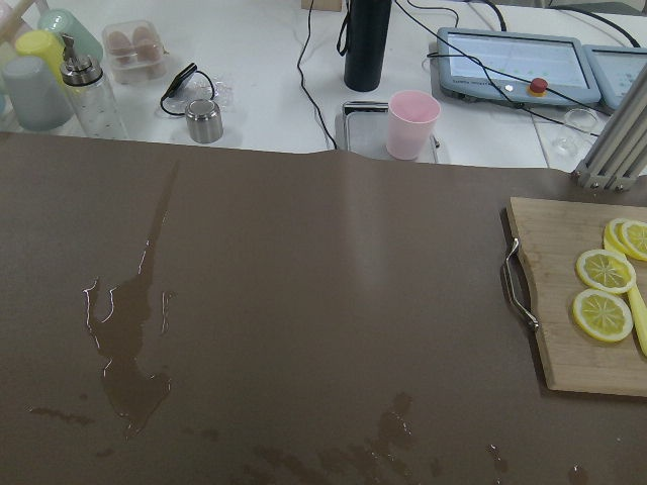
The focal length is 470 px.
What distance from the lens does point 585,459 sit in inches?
16.39

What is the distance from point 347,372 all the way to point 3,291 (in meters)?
0.367

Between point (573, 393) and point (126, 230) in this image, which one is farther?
point (126, 230)

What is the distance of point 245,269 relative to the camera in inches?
20.51

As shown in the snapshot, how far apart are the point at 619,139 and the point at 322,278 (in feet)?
1.271

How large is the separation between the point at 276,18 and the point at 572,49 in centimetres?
63.1

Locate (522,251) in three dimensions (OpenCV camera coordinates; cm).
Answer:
(22.5, 0.7, 53.3)

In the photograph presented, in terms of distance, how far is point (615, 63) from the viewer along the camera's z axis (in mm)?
946

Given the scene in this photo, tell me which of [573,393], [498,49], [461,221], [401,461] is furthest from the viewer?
[498,49]

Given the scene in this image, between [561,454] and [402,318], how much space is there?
185 millimetres

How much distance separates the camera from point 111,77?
88.6 centimetres

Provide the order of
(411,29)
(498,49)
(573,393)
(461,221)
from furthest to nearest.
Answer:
(411,29) > (498,49) > (461,221) > (573,393)

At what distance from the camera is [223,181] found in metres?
0.599

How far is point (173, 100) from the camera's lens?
84.4 cm

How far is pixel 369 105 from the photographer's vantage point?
83.3 centimetres

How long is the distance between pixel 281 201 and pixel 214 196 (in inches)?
3.27

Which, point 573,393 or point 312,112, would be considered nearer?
point 573,393

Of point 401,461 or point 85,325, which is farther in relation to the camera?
point 85,325

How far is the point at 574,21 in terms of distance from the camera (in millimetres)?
1097

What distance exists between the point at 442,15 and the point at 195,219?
846 millimetres

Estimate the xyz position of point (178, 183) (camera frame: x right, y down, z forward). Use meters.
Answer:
(-0.184, -0.078, 0.593)

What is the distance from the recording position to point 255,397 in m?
0.436

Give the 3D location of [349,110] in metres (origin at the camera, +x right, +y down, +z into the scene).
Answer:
(0.044, -0.235, 0.822)
